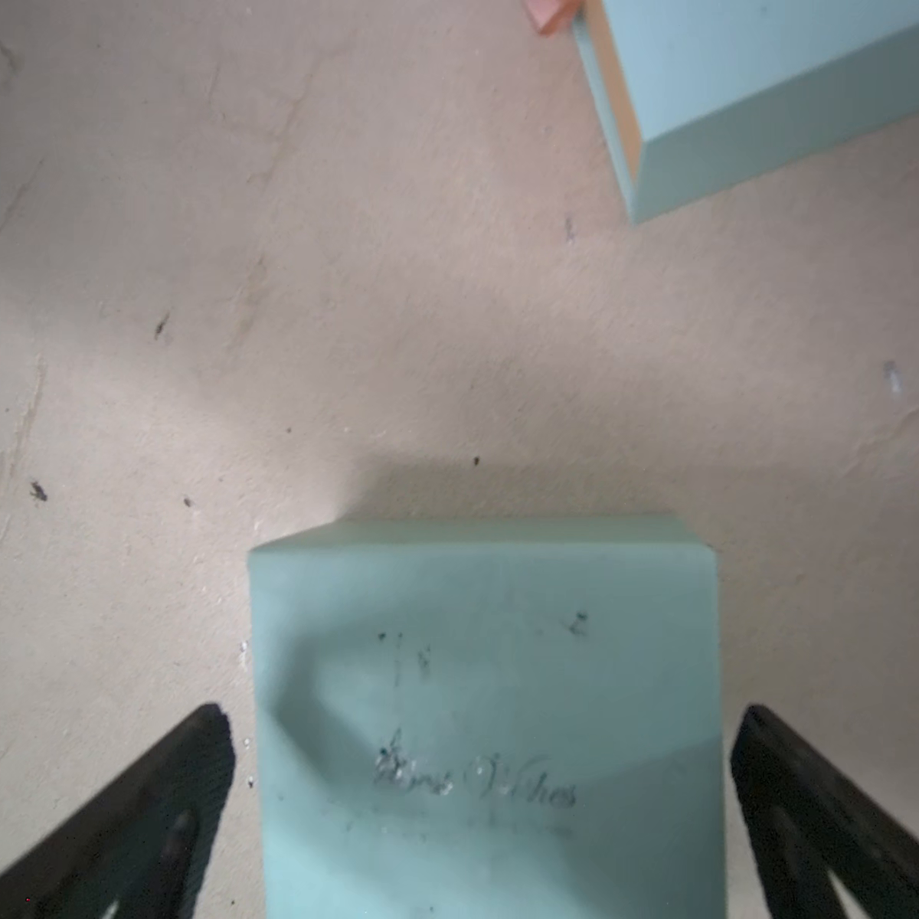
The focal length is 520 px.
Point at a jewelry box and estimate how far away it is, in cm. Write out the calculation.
Location: (488, 636)
Opposite edges: (258, 726), (721, 716)
Span in pixels = √((721 − 258)² + (726 − 716)²) = 463 px
Physical span ≈ 8.8 cm
Depth = focal length × physical span ÷ span in pixels = 520 × 8.8 ÷ 463 = 9.9 cm
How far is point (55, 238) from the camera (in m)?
0.160
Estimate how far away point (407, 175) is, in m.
0.136
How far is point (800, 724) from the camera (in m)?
0.121
